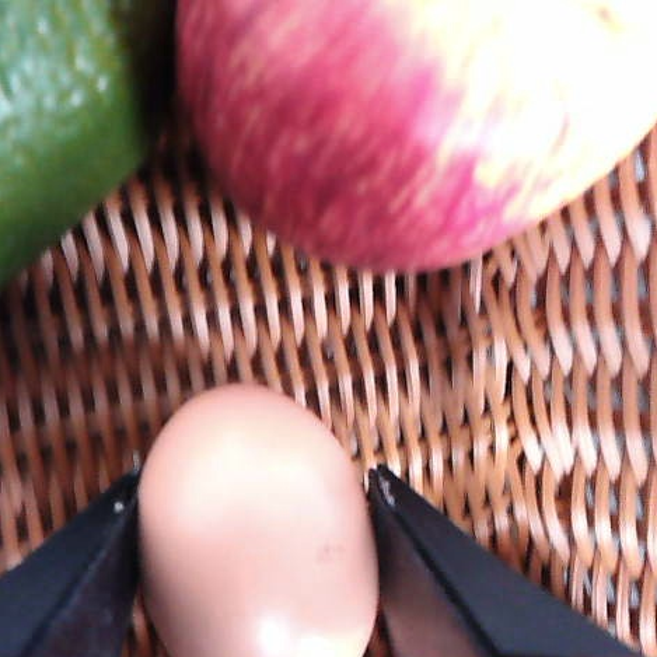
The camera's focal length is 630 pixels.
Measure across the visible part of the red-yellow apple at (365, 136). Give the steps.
True size ≈ 6.1 cm
Edges: (196, 136), (643, 136)
Size in pixels = 643 − 196 = 447 px
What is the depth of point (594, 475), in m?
0.133
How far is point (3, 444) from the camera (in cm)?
13.5
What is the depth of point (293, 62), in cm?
7.2
